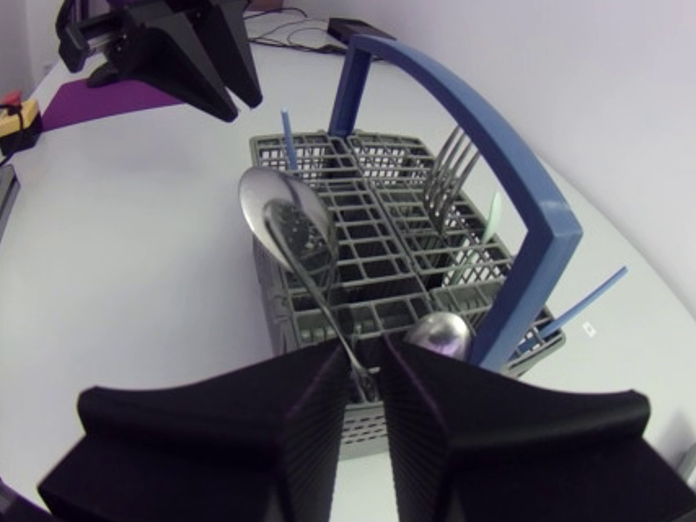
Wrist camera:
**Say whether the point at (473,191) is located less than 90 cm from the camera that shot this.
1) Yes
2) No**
1) Yes

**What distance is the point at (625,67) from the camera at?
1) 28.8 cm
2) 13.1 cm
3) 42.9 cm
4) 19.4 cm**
3) 42.9 cm

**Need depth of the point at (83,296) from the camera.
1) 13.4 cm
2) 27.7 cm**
2) 27.7 cm

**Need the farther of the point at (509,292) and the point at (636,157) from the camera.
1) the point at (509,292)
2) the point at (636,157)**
2) the point at (636,157)

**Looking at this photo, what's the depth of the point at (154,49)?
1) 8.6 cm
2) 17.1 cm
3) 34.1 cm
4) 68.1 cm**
2) 17.1 cm

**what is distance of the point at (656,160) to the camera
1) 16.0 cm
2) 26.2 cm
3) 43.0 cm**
3) 43.0 cm

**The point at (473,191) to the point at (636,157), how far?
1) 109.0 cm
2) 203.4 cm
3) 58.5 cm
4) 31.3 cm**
4) 31.3 cm

